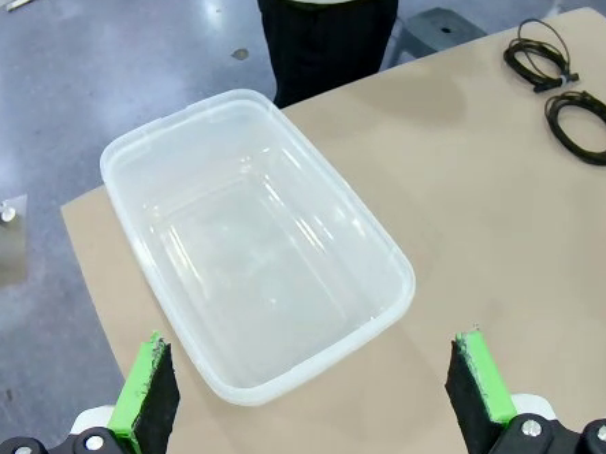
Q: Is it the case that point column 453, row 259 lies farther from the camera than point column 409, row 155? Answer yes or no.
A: No
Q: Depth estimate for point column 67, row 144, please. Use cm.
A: Depth: 187.4 cm.
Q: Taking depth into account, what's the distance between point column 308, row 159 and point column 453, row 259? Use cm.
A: My estimate is 21.9 cm.
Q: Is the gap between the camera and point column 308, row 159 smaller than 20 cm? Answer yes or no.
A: No
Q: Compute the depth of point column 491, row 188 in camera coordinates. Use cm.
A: 64.7 cm.
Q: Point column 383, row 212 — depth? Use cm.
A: 62.0 cm.
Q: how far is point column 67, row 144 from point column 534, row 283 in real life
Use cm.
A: Just about 185.8 cm.
